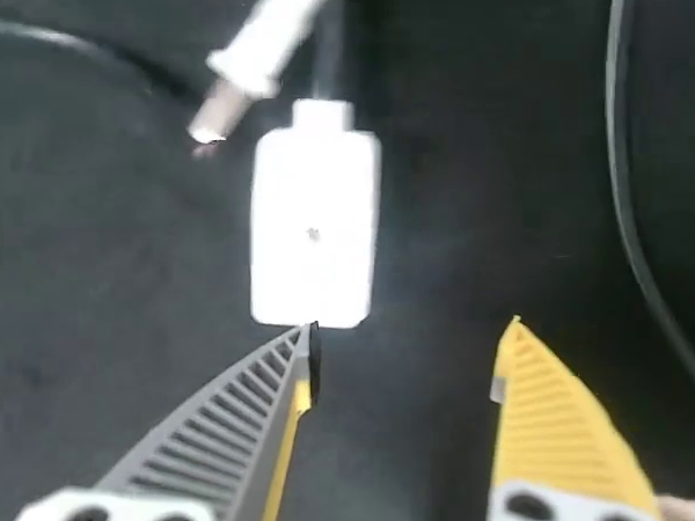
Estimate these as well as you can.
Query: How far does the camera sit from the spot at pixel (155, 181)? (Unit: centimeters)
Result: Somewhere near 15.4 centimeters.
Query: Looking at this photo, what's the depth of the spot at pixel (481, 507)? (Unit: centimeters)
Result: It's about 17.3 centimeters away.
Query: Depth check: which is nearer the camera, the spot at pixel (351, 256) or the spot at pixel (686, 448)?
Result: It's the spot at pixel (351, 256).
Query: Is it the spot at pixel (540, 153) or the spot at pixel (597, 494) that's closer to the camera?
Result: Closer: the spot at pixel (597, 494)
Query: depth of the spot at pixel (366, 220)
(Unit: centimeters)
Result: Approximately 12.8 centimeters.
Query: How far would I have to move to get from the spot at pixel (686, 448) to the spot at pixel (597, 494) in a straight line? (Unit: centimeters)
Result: Roughly 10.8 centimeters.
